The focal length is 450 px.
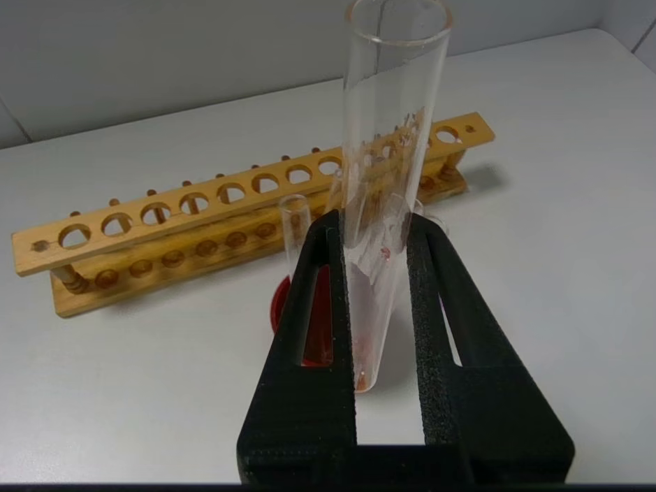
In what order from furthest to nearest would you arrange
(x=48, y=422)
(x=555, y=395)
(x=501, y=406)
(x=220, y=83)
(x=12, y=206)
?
(x=220, y=83)
(x=12, y=206)
(x=555, y=395)
(x=48, y=422)
(x=501, y=406)

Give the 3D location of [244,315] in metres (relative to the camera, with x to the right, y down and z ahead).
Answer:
(-0.074, 0.062, 0.402)

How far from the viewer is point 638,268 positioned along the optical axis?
1.493 feet

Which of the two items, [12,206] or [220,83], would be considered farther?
[220,83]

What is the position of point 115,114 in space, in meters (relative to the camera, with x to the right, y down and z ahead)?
(-0.236, -0.147, 0.503)

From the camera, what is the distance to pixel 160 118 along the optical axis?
20.31 inches

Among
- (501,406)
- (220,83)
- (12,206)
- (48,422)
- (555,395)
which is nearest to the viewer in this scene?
(501,406)

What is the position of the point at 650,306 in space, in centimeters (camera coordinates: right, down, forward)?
(31.6, 5.9, 43.3)

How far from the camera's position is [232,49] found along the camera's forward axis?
490mm

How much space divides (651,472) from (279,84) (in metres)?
0.533

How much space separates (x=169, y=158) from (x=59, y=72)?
12.9 cm

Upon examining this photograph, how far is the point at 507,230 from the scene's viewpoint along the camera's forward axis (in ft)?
1.538

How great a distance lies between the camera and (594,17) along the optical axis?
0.661 meters

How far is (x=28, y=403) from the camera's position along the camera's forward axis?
0.353 m

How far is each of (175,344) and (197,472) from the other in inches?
4.02

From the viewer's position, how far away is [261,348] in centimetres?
38.7

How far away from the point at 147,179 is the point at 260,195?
17.3 centimetres

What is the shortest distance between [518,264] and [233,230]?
0.927 feet

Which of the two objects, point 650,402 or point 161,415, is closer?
point 161,415

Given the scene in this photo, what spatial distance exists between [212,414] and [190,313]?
0.090 metres

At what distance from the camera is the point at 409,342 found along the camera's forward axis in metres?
0.399

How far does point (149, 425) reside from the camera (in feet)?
1.149

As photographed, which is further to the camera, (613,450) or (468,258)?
(468,258)
